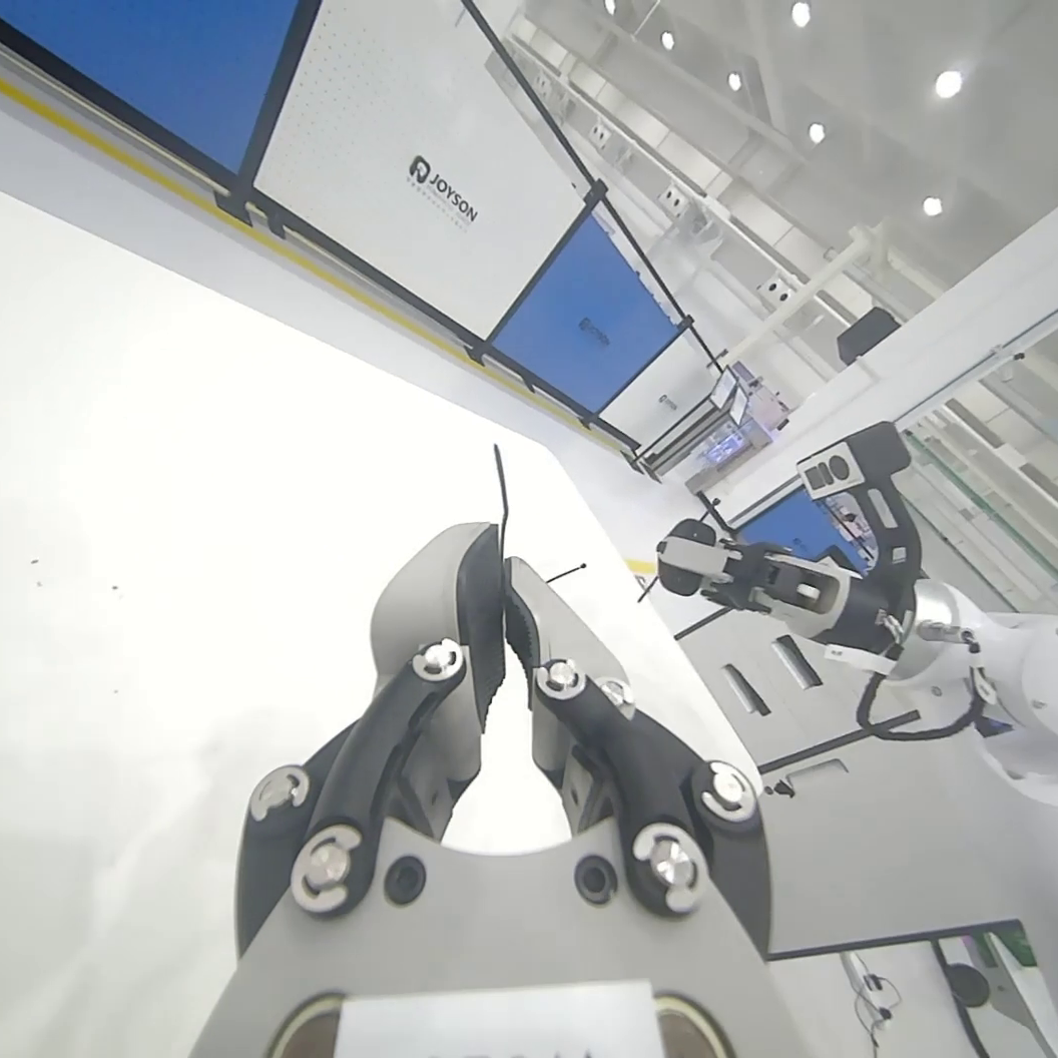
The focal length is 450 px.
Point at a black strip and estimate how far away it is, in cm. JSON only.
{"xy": [594, 196], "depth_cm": 211.3}
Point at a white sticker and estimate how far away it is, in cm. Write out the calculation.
Pixel: (608, 1019)
Opposite edges: (340, 1019), (655, 1019)
Size in the image = 655 − 340 = 315 px
True size ≈ 3.2 cm
Distance = focal length × true size ÷ size in the image = 450 × 3.2 ÷ 315 = 4.6 cm
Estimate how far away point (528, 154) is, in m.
1.90
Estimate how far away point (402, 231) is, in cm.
203.1
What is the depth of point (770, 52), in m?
3.35
